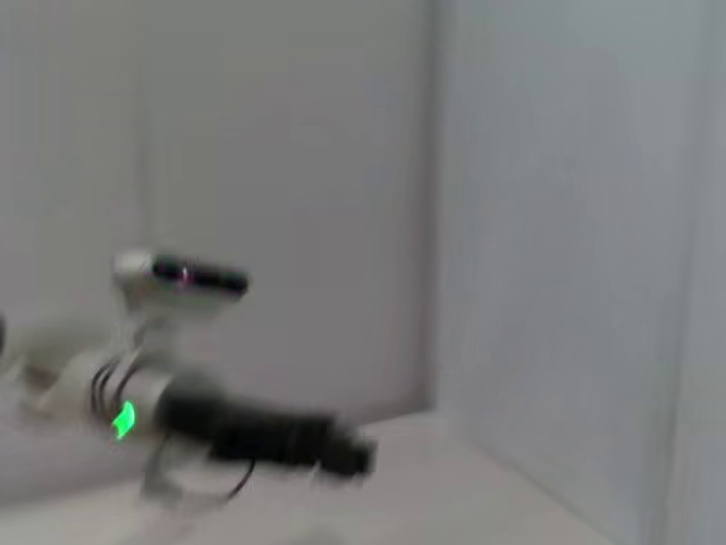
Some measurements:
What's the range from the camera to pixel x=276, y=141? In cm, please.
85.1
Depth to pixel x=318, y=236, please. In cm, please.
89.9
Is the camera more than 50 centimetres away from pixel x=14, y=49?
yes
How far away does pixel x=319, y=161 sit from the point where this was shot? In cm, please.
88.0
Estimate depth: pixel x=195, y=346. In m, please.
0.851
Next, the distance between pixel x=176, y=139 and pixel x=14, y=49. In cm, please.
18.2
